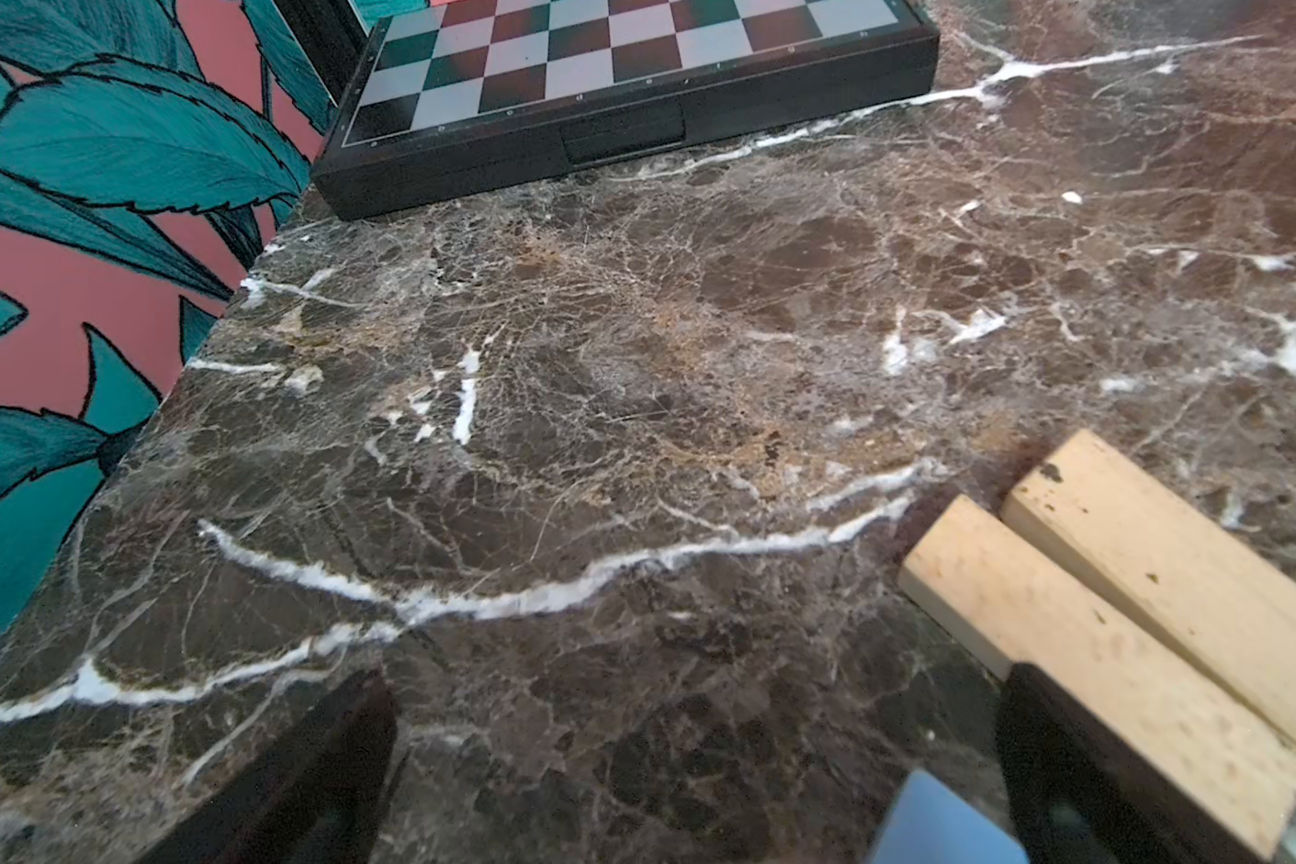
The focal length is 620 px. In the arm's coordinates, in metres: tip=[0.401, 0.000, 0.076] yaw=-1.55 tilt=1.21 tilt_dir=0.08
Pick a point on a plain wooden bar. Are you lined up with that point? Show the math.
Plain wooden bar: at (992, 590)
Spot straight below the gripper: (734, 775)
Gap right in the image: about 0.063 m
Gap up in the image: about 0.029 m
Image right, in the arm's axes = (cos(yaw), sin(yaw)) = (cos(-1.55), sin(-1.55)) = (0.021, -1.000)
Image up, in the arm's axes = (-sin(yaw), cos(yaw)) = (1.000, 0.021)
Move = gap right * image right + gap up * image up = 0.063 * (0.021, -1.000) + 0.029 * (1.000, 0.021) = (0.030, -0.062) m
New position = tip + move = (0.401, 0.000) + (0.030, -0.062) = (0.431, -0.062) m
Distance to move = sqrt(0.030^2 + (-0.062)^2) = 0.069 m
Lined up (within 0.02 m)? 0.069 >= 0.02, so no
